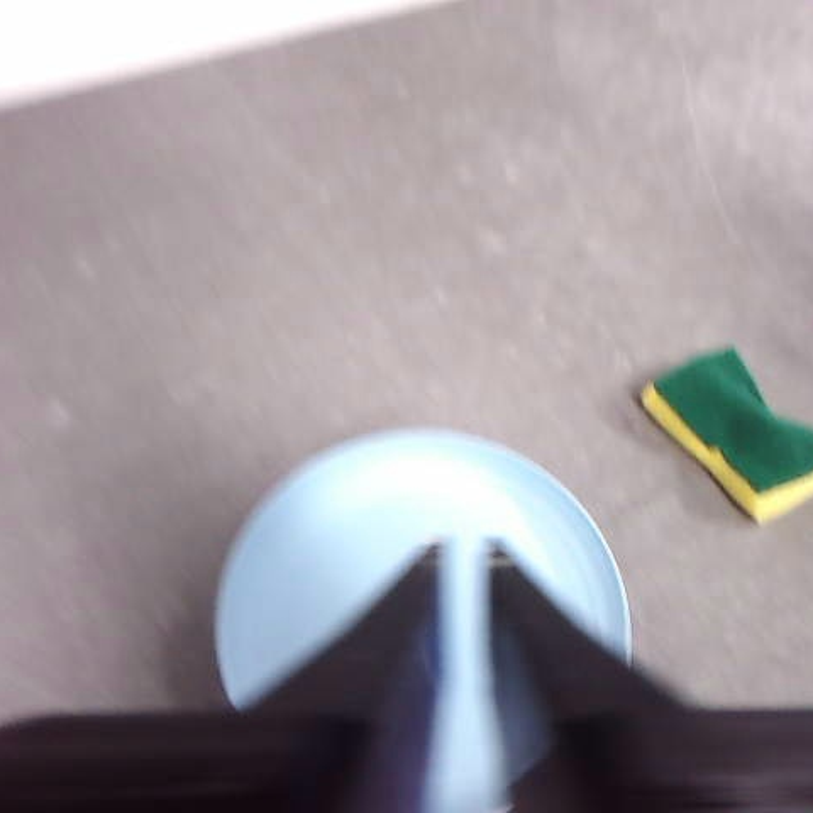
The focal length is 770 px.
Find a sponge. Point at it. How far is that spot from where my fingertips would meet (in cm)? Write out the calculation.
Where the fingertips would meet: at (464, 563), depth ≈ 13.3 cm
Sponge: at (769, 461), depth ≈ 45.4 cm
Forward = object depth − fingertip depth = 45.4 − 13.3 = 32.1 cm
Right of the fingertips ≈ 17.9 cm
Down from the fingertips ≈ 0.5 cm
Total distance = √(forward² + right² + down²) = √(32.1² + 17.9² + 0.5²) = 36.8 cm
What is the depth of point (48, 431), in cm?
45.8
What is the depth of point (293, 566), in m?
0.410
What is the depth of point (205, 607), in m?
0.399
